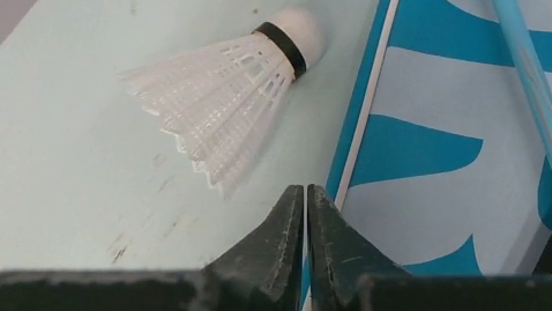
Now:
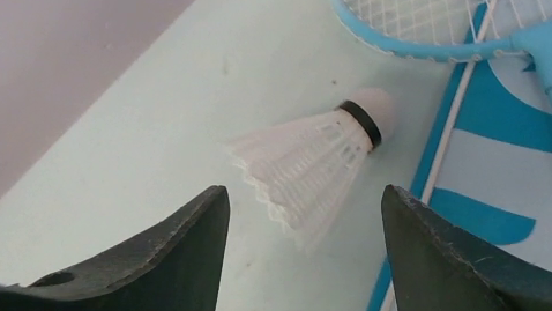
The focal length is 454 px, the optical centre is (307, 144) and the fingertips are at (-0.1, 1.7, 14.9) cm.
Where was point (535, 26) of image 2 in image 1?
out of view
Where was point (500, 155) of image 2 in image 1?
[441, 71]
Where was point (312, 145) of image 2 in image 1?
[224, 74]
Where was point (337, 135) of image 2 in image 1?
[253, 61]
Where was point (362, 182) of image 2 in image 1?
[286, 115]
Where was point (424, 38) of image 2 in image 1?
out of view
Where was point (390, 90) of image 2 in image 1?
[316, 10]
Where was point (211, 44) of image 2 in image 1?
out of view
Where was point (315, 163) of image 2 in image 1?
[229, 94]
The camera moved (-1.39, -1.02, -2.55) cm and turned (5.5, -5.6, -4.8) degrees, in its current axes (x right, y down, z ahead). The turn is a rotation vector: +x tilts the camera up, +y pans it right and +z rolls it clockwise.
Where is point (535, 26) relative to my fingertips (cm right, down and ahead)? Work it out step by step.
Match in image 1: out of view, so can't triangulate
Estimated depth: about 18.7 cm
Right of the camera: about 9.5 cm
Down from the camera: about -5.0 cm
From the fingertips = (right, down, depth) - fingertips = (9.5, -5.0, 18.7) - (-0.1, 1.7, 14.9) = (9.6, -6.7, 3.8) cm
If I closed now, would that point be between the fingertips? no
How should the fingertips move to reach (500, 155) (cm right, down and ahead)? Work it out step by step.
Match in image 1: (441, 71)
Lens distortion: small
With the camera's turn undone = (441, 71) rotated by (-5.5, 5.6, 4.8) degrees = (493, 127)
Shift in y = 127 - 155 = -28 px
Pixels from centre = 127 - 144 = -17 px
Depth = (focal length * move down - pixels from centre * move ahead) / shift = (454 * (-1.02) - (-17) * (-2.55)) / (-28) = (-463.08 - 43.35) / (-28) = -506.43 / (-28) = 18.1 cm
Right of the camera = (x - centre x) * depth / focal length = (500 - 307) * 18.1 / 454 = 7.7 cm
Down from the camera = (y - centre y) * depth / focal length = (155 - 144) * 18.1 / 454 = 0.4 cm
From the fingertips = (right, down, depth) - fingertips = (7.7, 0.4, 18.1) - (-0.1, 1.7, 14.9) = (7.8, -1.3, 3.2) cm
If I closed now, would that point be between the fingertips? no
